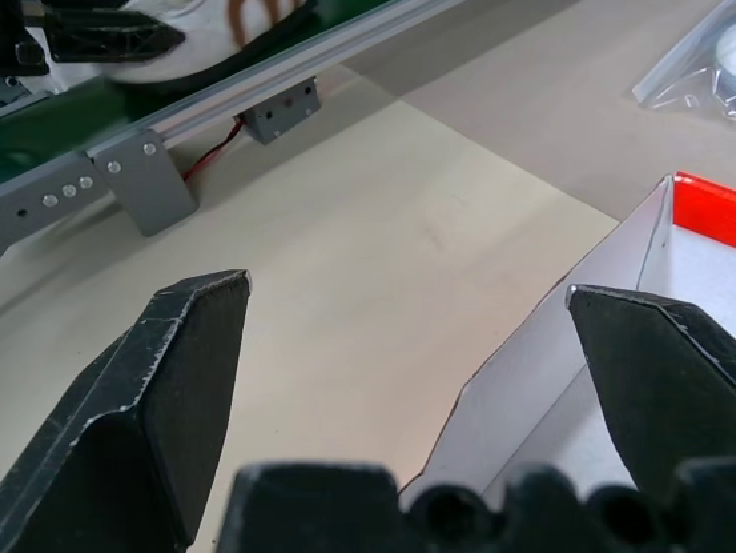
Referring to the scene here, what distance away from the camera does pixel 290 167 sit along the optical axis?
0.382 meters

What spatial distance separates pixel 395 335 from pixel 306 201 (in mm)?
129

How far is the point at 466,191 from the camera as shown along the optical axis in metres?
0.334

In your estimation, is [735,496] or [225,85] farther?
[225,85]

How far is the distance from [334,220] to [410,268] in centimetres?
6.6

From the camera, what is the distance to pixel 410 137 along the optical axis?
15.08 inches

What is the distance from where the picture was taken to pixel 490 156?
13.92 inches

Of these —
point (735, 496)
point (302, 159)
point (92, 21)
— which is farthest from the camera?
point (302, 159)

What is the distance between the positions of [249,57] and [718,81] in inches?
12.10

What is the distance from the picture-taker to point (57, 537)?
0.054m

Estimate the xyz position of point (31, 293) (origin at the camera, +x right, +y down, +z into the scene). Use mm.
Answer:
(-215, 11, 336)

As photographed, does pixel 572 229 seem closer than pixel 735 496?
No

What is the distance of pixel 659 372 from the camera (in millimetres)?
77

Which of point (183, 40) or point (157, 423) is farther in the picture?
point (183, 40)

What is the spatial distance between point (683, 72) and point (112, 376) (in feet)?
1.367

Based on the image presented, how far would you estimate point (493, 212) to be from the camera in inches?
12.52

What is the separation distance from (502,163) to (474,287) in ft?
0.357

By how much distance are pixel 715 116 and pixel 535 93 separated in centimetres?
12.1

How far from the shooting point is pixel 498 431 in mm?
187

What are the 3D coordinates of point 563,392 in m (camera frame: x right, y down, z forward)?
(0.084, 0.050, 0.226)

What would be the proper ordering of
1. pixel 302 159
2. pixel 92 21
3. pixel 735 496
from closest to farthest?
pixel 735 496 → pixel 92 21 → pixel 302 159

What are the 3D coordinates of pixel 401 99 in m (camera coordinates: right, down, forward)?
(0.027, -0.143, 0.421)

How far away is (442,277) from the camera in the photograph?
0.290m
